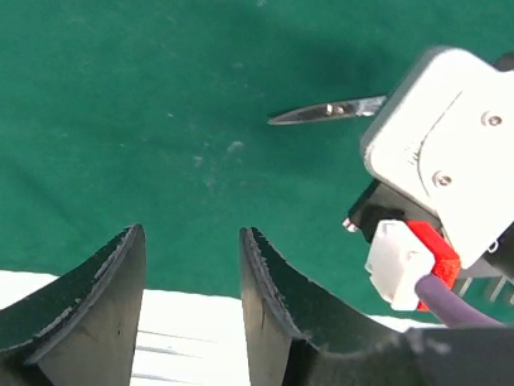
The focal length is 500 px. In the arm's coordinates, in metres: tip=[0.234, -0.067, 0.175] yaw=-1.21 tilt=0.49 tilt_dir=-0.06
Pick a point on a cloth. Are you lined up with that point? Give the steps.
Cloth: at (63, 52)
Going straight down, the gripper lands at: (148, 92)
Offset right in the picture ~ -0.045 m
Offset up in the picture ~ 0.025 m
Picture right, in the arm's axes = (cos(yaw), sin(yaw)) = (cos(-1.21), sin(-1.21)) = (0.353, -0.936)
Picture up, in the arm's axes = (-sin(yaw), cos(yaw)) = (0.936, 0.353)
Move = offset right * picture right + offset up * picture up = -0.045 * (0.353, -0.936) + 0.025 * (0.936, 0.353) = (0.008, 0.051) m
Target = tip + move = (0.234, -0.067) + (0.008, 0.051) = (0.242, -0.016) m
Distance to move = sqrt(0.008**2 + 0.051**2) = 0.052 m
Lined up (within 0.02 m)? 0.052 >= 0.02, so no
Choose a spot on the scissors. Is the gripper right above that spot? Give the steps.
Scissors: at (362, 107)
Going straight down, the gripper lands at: (148, 92)
Offset right in the picture ~ 0.138 m
Offset up in the picture ~ -0.018 m
Picture right, in the arm's axes = (cos(yaw), sin(yaw)) = (cos(-1.21), sin(-1.21)) = (0.353, -0.936)
Picture up, in the arm's axes = (-sin(yaw), cos(yaw)) = (0.936, 0.353)
Move = offset right * picture right + offset up * picture up = 0.138 * (0.353, -0.936) + (-0.018) * (0.936, 0.353) = (0.032, -0.136) m
Target = tip + move = (0.234, -0.067) + (0.032, -0.136) = (0.266, -0.203) m
Distance to move = sqrt(0.032**2 + (-0.136)**2) = 0.140 m
Lined up (within 0.02 m)? 0.140 >= 0.02, so no
